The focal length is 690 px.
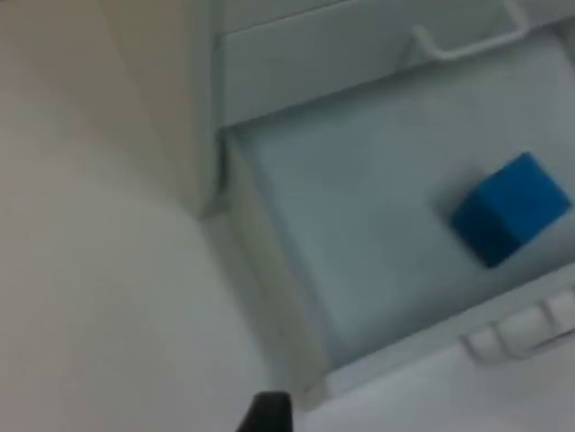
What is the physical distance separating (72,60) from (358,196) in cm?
25.6

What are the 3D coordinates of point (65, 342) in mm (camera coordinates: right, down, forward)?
(-143, 82, 455)

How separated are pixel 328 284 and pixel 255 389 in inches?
3.53

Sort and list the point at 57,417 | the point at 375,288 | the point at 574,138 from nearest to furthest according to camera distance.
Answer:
the point at 57,417
the point at 375,288
the point at 574,138

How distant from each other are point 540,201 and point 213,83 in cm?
23.2

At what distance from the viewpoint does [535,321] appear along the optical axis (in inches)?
18.82

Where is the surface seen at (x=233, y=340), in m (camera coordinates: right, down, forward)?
(-0.036, 0.083, 0.461)

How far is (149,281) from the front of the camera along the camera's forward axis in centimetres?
47.9

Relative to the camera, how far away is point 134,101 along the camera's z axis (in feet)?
1.82

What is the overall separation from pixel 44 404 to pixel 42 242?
114mm

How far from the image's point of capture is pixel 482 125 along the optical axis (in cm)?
56.0

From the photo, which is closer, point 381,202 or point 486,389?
point 486,389

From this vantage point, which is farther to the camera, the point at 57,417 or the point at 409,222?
the point at 409,222

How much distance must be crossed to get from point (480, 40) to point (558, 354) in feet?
0.71

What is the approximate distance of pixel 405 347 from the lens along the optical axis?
44.7 centimetres

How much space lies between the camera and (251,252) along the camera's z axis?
48.0cm

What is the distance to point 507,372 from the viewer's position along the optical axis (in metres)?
0.46

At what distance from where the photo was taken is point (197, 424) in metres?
0.43

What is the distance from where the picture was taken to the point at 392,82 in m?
0.58

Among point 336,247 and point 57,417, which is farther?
point 336,247

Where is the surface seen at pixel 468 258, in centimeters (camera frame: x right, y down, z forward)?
(13.1, 3.1, 50.0)

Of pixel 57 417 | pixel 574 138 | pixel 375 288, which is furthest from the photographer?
pixel 574 138

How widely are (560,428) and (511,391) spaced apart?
0.04 meters
